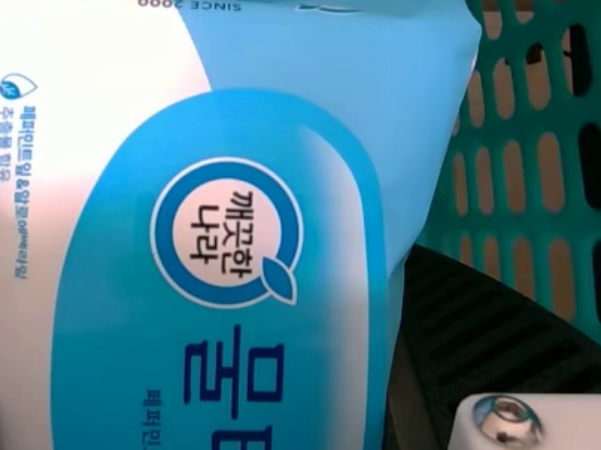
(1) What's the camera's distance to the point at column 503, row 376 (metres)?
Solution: 0.082 m
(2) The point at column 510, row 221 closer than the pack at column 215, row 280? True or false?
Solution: false
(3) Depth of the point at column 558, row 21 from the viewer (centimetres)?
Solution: 18.6 cm
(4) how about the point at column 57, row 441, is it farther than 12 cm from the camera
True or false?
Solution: false
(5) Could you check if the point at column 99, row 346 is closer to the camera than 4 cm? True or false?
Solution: false
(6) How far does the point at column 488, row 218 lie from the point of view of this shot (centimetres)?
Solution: 22.9 cm
